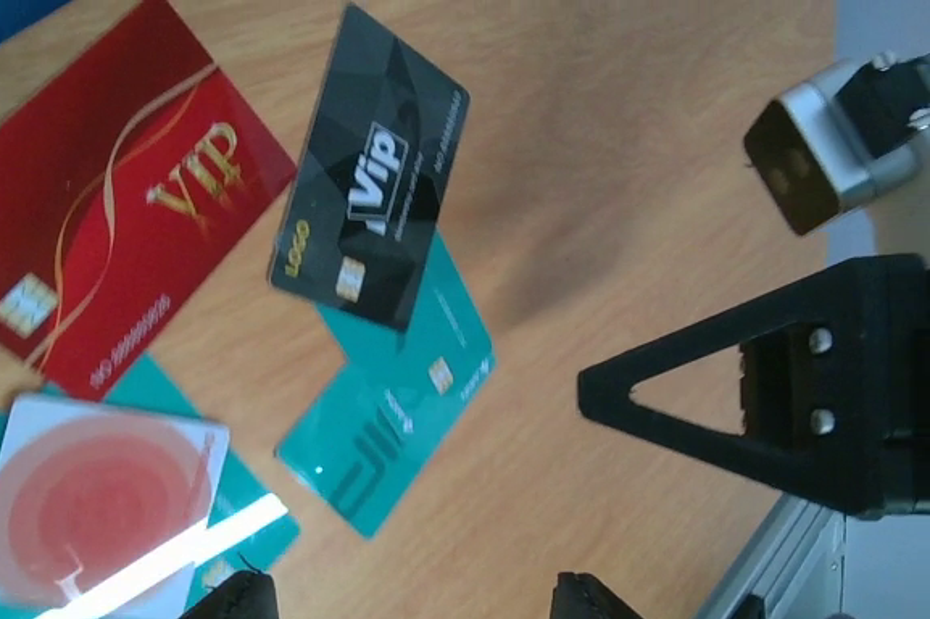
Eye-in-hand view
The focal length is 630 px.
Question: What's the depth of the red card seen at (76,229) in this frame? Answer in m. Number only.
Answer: 0.144

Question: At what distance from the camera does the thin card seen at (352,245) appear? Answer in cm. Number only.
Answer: 19.5

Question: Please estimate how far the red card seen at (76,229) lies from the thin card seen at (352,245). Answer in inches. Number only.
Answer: 3.1

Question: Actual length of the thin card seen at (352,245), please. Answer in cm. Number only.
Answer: 8.5

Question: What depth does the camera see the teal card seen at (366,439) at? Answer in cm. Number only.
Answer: 21.2

